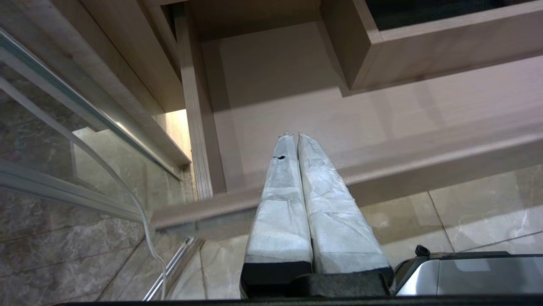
For this image, determine the depth of the spot at (271, 60). Roughly is fine.
51 cm
How far off is the spot at (242, 19) from whoever took this picture? Roughly is fine.
50 cm
How much distance separates the camera from the spot at (96, 194)? Roughly is fine.
31 cm
Measure how far the spot at (449, 222) and the spot at (96, 194) are from each other. Roughly is fine.
74 cm
Find the depth of the spot at (498, 80). Roughly is fine.
49 cm
please estimate depth for the spot at (449, 222)
Roughly is fine.
66 cm
